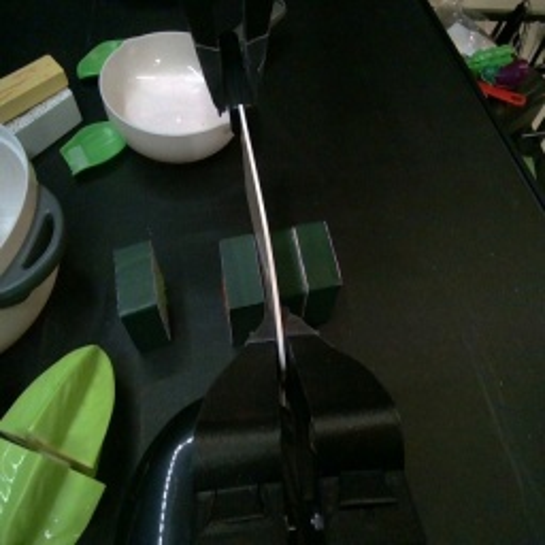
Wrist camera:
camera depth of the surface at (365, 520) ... 67 millimeters
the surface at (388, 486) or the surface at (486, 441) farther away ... the surface at (486, 441)
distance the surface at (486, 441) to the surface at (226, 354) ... 168 millimeters
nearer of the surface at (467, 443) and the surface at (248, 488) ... the surface at (248, 488)
